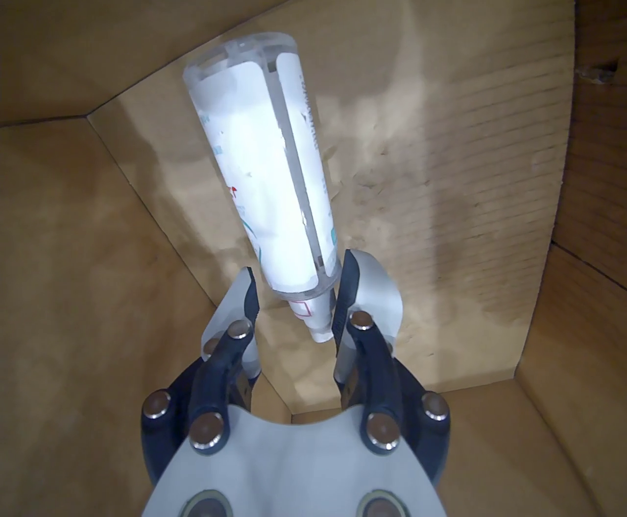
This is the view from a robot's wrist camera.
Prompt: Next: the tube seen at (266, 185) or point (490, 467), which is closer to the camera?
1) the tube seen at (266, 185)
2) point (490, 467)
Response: 1)

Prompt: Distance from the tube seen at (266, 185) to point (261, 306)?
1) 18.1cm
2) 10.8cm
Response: 2)

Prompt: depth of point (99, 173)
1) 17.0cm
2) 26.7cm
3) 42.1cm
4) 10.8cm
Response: 4)

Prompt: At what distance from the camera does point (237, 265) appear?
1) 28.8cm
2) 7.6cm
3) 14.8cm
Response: 3)

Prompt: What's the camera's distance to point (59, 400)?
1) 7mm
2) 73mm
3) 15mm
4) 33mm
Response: 2)

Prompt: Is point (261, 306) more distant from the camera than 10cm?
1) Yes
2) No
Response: 1)

